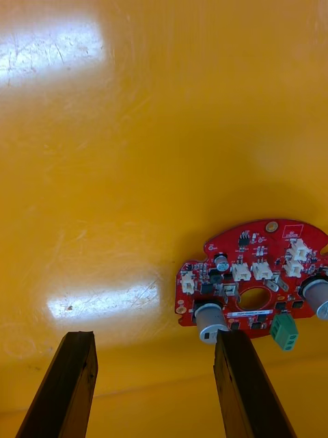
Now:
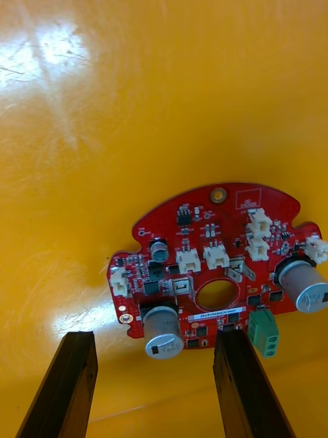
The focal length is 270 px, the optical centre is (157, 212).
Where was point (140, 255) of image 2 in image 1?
[205, 264]
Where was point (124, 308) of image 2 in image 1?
[182, 302]
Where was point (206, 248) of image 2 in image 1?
[254, 263]
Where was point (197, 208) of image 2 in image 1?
[254, 234]
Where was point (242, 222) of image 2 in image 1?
[284, 247]
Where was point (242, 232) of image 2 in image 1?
[283, 254]
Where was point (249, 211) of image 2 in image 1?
[291, 240]
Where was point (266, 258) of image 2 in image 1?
[299, 276]
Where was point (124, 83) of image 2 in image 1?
[212, 135]
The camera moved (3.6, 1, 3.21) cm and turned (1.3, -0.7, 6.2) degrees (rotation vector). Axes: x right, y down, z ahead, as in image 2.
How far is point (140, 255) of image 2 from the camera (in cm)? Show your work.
Match in image 1: (205, 264)
Lens distortion: small
Without the rotation = (205, 264) rotated by (-1.3, 0.7, -6.2) degrees = (214, 265)
Disparity in x = 214 - 140 = 74 px
Pixels from centre = 214 - 157 = 57 px
Depth = (focal length * move right - pixels from centre * move ahead) / disparity = (270 * 3.6 - 57 * 3.21) / 74 = (972 - 182.97) / 74 = 789.03 / 74 = 10.7 cm
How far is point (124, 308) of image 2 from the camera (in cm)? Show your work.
Match in image 1: (182, 302)
Lens distortion: small
Without the rotation = (182, 302) rotated by (-1.3, 0.7, -6.2) degrees = (196, 306)
Disparity in x = 196 - 124 = 72 px
Pixels from centre = 196 - 157 = 39 px
Depth = (focal length * move right - pixels from centre * move ahead) / disparity = (270 * 3.6 - 39 * 3.21) / 72 = (972 - 125.19) / 72 = 846.81 / 72 = 11.8 cm
